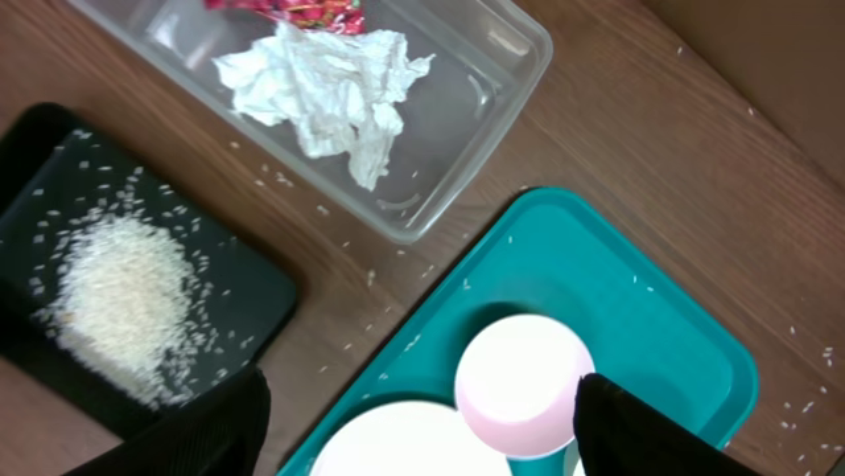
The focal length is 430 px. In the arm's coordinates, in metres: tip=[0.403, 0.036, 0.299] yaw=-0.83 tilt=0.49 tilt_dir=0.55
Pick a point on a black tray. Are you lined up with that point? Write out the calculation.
Black tray: pixel (50, 140)
Spot straight below the gripper: (389, 282)
Error right in the image ≈ -0.296 m
Error up in the image ≈ 0.124 m
Image right, in the arm's axes = (cos(yaw), sin(yaw)) = (cos(-0.83), sin(-0.83)) = (0.675, -0.738)
Image up, in the arm's axes = (-sin(yaw), cos(yaw)) = (0.738, 0.675)
Move = error right · image right + error up · image up = -0.296 · (0.675, -0.738) + 0.124 · (0.738, 0.675) = (-0.108, 0.302) m
Goal = tip + move = (0.403, 0.036) + (-0.108, 0.302) = (0.295, 0.338) m
Length of the move = √((-0.108)² + 0.302²) = 0.321 m
Lined up (within 0.02 m)? 0.321 ≥ 0.02, so no
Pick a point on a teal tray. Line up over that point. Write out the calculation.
Teal tray: pixel (552, 265)
Spot straight below the gripper: (389, 282)
Error right in the image ≈ 0.155 m
Error up in the image ≈ 0.017 m
Image right, in the arm's axes = (cos(yaw), sin(yaw)) = (cos(-0.83), sin(-0.83)) = (0.675, -0.738)
Image up, in the arm's axes = (-sin(yaw), cos(yaw)) = (0.738, 0.675)
Move = error right · image right + error up · image up = 0.155 · (0.675, -0.738) + 0.017 · (0.738, 0.675) = (0.117, -0.103) m
Goal = tip + move = (0.403, 0.036) + (0.117, -0.103) = (0.520, -0.067) m
Length of the move = √(0.117² + (-0.103)²) = 0.156 m
Already lined up (within 0.02 m)? 0.156 ≥ 0.02, so no
